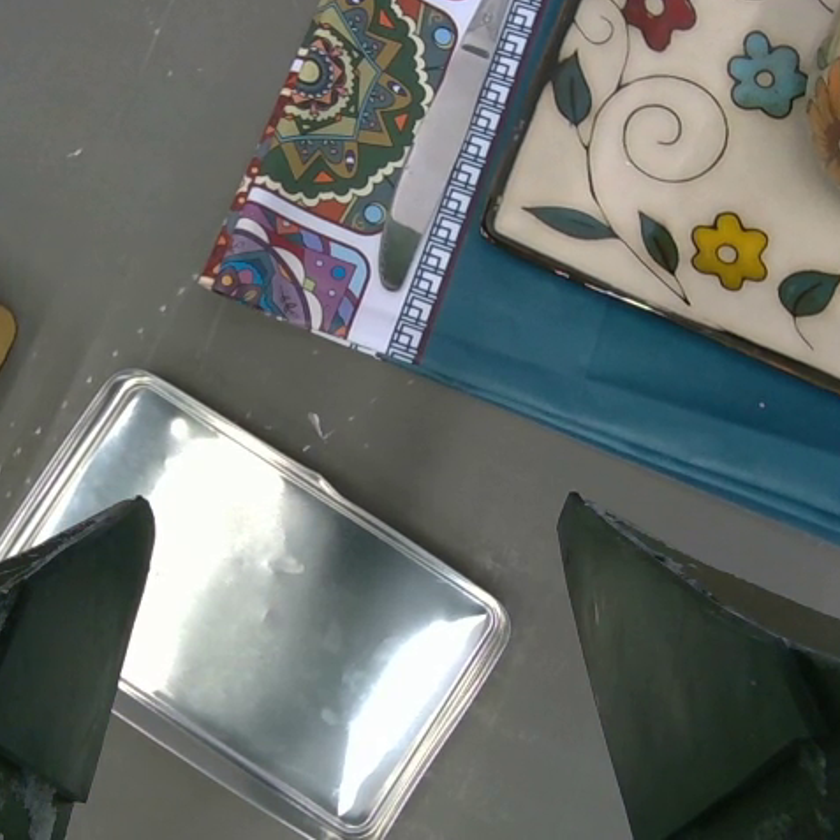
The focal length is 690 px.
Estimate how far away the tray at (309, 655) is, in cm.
28.8
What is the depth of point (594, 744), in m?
0.284
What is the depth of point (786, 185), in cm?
29.0
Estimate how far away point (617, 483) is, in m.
0.291
